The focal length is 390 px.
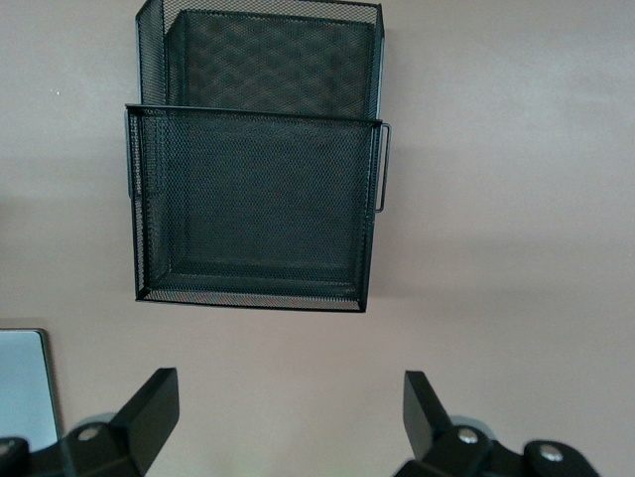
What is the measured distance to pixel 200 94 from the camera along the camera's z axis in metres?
0.502

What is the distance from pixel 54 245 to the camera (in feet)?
1.786

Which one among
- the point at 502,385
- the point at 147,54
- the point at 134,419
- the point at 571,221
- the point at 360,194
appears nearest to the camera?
the point at 134,419

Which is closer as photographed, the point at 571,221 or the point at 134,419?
the point at 134,419

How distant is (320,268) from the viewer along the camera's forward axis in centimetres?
54.9

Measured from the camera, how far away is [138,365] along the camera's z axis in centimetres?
58.8

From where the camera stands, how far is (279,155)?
513 millimetres

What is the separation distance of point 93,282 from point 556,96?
0.697m

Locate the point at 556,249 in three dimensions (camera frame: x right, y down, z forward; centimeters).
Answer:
(34.4, 1.4, 55.6)

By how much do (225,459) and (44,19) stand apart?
68.4 cm

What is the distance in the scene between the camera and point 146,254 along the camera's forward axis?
41.5 cm

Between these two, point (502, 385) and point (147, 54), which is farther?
point (502, 385)

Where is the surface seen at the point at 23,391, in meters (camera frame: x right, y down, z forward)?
(-0.458, 0.233, 0.588)

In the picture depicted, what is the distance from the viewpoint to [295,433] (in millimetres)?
618

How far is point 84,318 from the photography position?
569mm

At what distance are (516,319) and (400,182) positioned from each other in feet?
0.911

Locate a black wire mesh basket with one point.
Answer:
(254, 199)

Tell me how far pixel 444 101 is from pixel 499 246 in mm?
220
